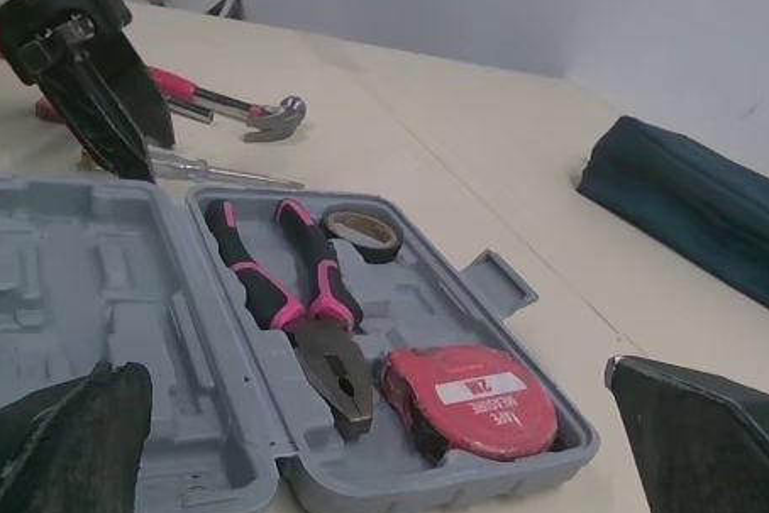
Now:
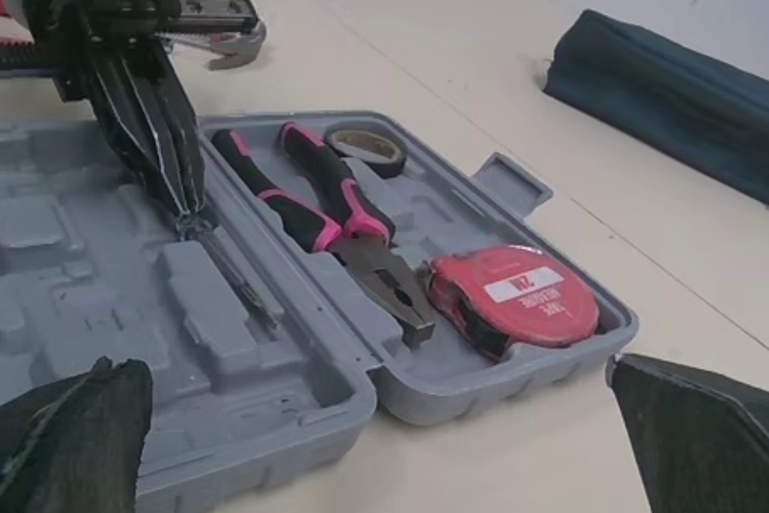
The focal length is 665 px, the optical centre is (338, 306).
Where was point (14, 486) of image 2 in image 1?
on the gripper
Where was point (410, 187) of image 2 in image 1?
[399, 274]
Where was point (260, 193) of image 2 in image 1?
[233, 265]
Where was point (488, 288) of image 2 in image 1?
[439, 388]
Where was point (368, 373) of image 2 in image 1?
[278, 460]
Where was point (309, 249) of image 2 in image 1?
[264, 326]
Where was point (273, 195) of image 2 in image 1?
[245, 268]
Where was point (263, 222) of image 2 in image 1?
[224, 293]
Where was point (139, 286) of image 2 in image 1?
[83, 342]
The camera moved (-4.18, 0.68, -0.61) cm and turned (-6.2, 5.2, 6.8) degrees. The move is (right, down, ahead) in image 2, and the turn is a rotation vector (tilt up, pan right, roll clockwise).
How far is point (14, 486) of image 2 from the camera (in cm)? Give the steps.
In image 1: it moves with the camera, so can't triangulate
Estimated depth: about 6.1 cm
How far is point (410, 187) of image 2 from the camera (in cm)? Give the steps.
In image 1: (399, 274)
Lens distortion: small
With the camera's turn undone = (399, 274) rotated by (6.2, -5.2, -6.8) degrees = (330, 198)
Parallax in x = 330 - 410 = -80 px
Pixels from centre = 330 - 338 = -8 px
Depth = (focal length * move right - pixels from centre * move ahead) / parallax = (665 * (-4.18) - (-8) * (-0.61)) / (-80) = (-2779.7 - 4.88) / (-80) = -2784.58 / (-80) = 34.8 cm
